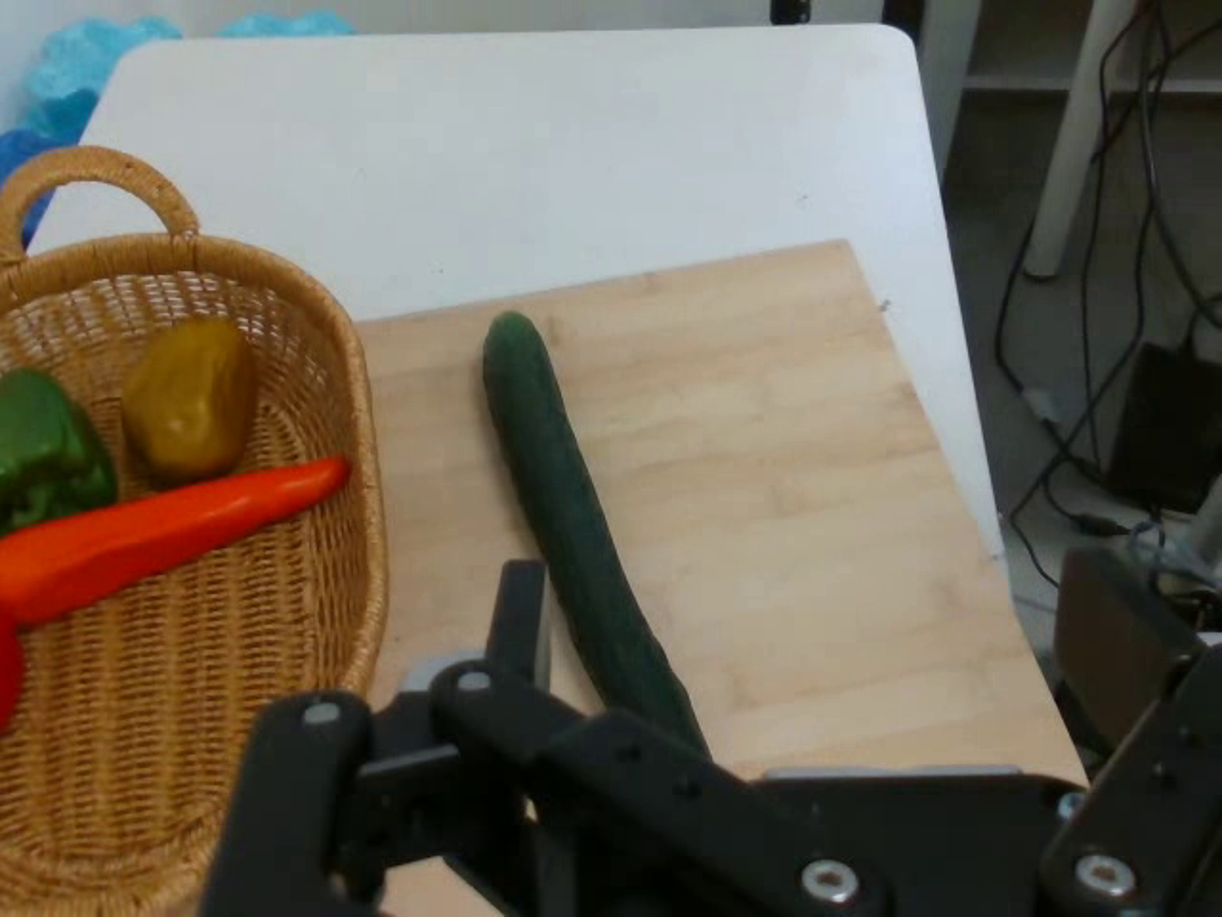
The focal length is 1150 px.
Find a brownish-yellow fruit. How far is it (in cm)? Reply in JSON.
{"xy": [193, 386], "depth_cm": 58.2}
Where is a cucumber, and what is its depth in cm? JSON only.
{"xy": [621, 654], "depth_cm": 51.0}
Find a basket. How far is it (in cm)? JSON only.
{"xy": [146, 688], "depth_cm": 54.0}
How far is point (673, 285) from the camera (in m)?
0.692
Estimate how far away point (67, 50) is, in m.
0.989
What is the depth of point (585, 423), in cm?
62.9
